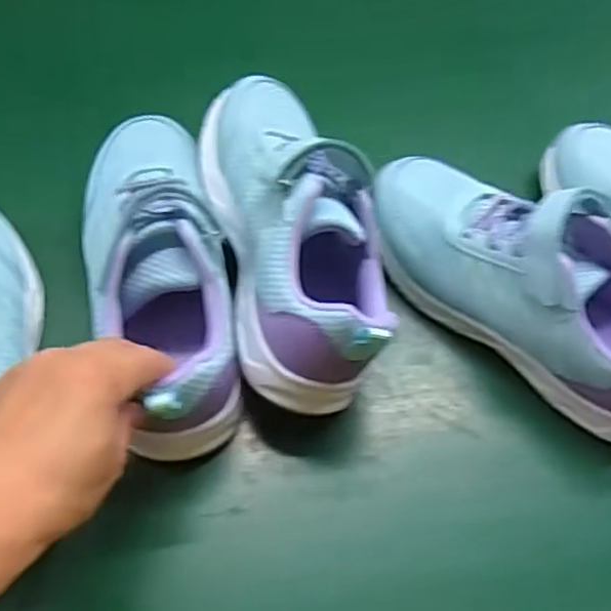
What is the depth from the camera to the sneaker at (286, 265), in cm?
40.8
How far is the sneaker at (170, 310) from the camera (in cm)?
40.6
